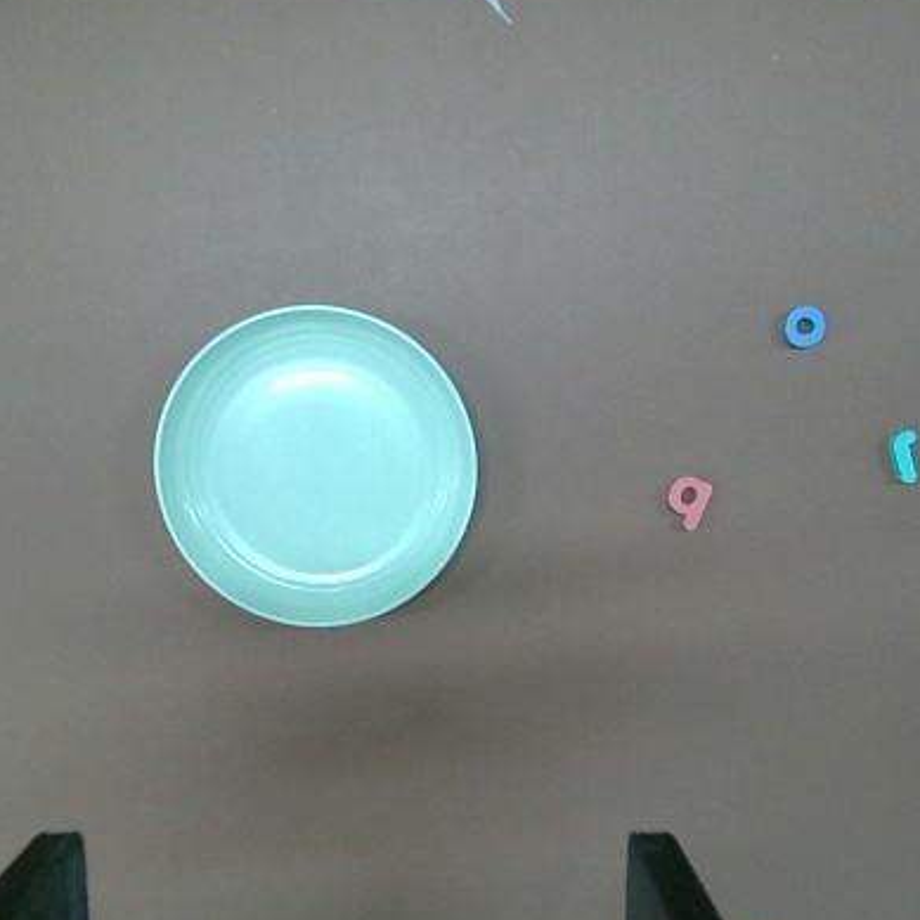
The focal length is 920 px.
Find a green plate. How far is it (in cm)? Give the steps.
Position in the image: (318, 452)
Endpoints: (154, 465), (476, 465)
Span in the image = 476 − 154 = 322 px
Physical span ≈ 19.7 cm
Distance from the camera = focal length × physical span / span in the image = 920 × 19.7 / 322 = 56.3 cm
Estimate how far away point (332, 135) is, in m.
0.555
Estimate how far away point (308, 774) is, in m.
0.617
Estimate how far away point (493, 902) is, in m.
0.629
